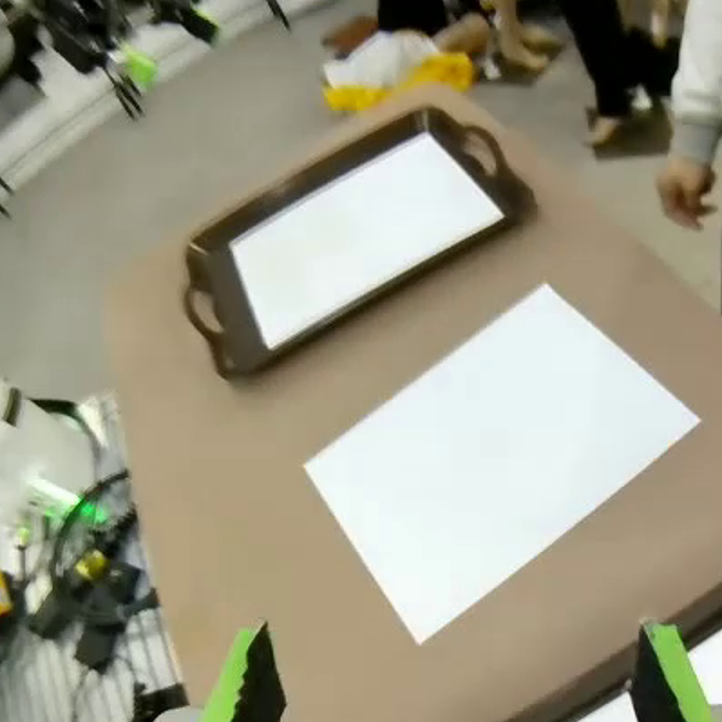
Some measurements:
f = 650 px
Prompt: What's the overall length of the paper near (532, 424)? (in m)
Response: 0.293

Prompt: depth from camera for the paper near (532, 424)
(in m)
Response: 0.562

